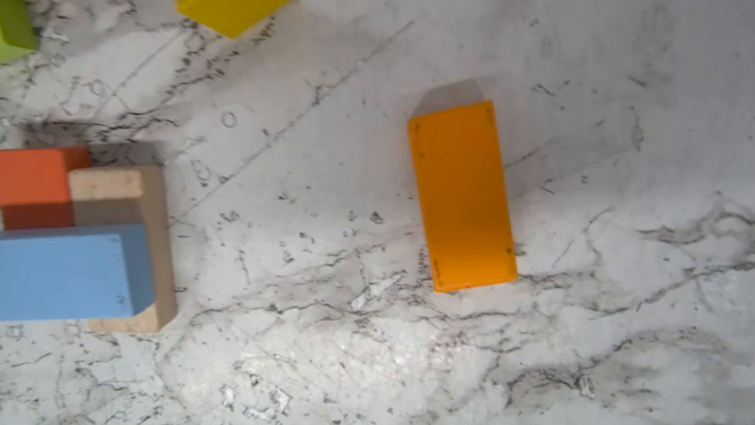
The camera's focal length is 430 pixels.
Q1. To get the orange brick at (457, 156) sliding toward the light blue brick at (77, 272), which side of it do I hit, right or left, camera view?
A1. right

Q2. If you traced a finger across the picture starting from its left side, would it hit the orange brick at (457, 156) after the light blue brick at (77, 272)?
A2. yes

